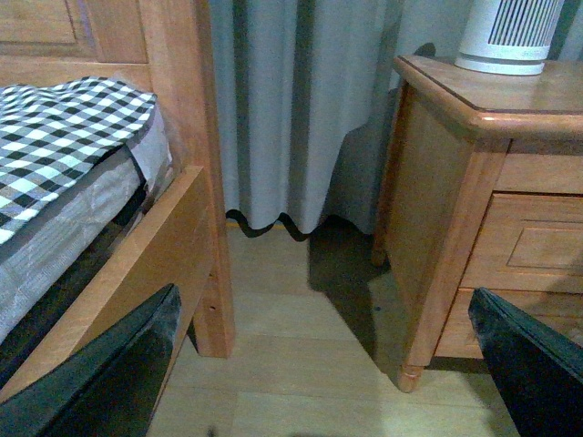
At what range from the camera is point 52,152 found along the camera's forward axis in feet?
0.87

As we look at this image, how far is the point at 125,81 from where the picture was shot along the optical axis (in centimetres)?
40.4

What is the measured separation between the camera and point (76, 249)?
0.26m

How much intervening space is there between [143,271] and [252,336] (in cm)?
46.2

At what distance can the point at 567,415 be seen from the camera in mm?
71

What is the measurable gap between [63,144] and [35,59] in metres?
0.21

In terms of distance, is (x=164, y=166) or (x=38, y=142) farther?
(x=164, y=166)

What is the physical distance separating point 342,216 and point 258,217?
0.807ft

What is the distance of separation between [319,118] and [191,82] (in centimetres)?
46.4

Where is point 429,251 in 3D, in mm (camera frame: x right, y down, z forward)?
(189, 38, 497)

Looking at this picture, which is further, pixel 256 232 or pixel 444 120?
pixel 256 232

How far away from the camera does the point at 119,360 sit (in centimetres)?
7.3

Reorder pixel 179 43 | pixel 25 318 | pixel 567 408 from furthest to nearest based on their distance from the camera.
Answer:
pixel 179 43 > pixel 25 318 > pixel 567 408

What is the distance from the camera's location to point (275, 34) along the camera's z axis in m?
0.73

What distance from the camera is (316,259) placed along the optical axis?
945 millimetres

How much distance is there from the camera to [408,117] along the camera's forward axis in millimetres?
643

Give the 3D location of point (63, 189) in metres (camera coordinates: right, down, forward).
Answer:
(-0.151, -0.022, 0.238)

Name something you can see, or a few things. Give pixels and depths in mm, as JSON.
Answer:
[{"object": "floor", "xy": [291, 365], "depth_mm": 666}]
